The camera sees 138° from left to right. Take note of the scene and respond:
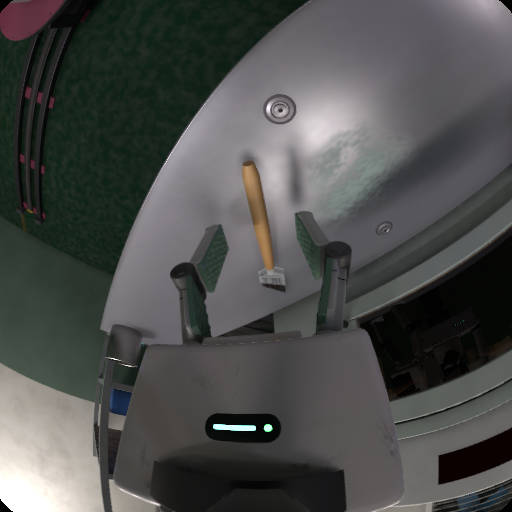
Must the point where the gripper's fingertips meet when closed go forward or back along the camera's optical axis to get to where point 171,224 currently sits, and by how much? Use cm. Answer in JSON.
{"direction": "forward", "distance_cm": 2.7}

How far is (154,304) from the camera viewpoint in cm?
31.8

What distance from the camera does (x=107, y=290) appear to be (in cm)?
151.0

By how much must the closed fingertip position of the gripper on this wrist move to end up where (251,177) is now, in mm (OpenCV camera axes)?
(-6, -39, -21)

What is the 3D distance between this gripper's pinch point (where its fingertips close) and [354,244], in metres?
0.119

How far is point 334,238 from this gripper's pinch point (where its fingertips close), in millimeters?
92

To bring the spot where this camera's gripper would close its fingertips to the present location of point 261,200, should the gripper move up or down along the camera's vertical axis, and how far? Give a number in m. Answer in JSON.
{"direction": "up", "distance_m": 0.028}

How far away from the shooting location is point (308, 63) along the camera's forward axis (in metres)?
0.086

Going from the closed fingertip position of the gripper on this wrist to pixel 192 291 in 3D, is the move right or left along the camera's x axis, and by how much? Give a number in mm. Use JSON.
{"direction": "left", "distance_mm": 36}

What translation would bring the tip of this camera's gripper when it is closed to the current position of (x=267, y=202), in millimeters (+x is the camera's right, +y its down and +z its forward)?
(6, -30, 13)

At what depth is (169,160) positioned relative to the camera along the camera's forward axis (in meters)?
0.135

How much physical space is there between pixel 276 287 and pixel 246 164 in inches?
6.68

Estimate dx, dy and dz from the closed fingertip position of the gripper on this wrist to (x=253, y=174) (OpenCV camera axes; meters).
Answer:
(-0.005, -0.041, -0.022)

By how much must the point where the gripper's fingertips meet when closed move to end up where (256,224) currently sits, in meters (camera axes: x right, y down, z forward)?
(-0.003, -0.012, 0.015)

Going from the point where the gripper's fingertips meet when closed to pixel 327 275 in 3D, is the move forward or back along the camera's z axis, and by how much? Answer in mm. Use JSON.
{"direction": "back", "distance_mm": 61}

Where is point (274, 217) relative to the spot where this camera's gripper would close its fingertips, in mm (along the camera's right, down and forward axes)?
(13, -20, 26)

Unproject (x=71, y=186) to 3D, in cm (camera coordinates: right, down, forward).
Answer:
(-109.1, -41.1, 87.6)

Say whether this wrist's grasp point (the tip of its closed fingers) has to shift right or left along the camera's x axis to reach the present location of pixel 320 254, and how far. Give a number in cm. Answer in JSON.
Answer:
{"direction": "right", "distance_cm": 3.3}
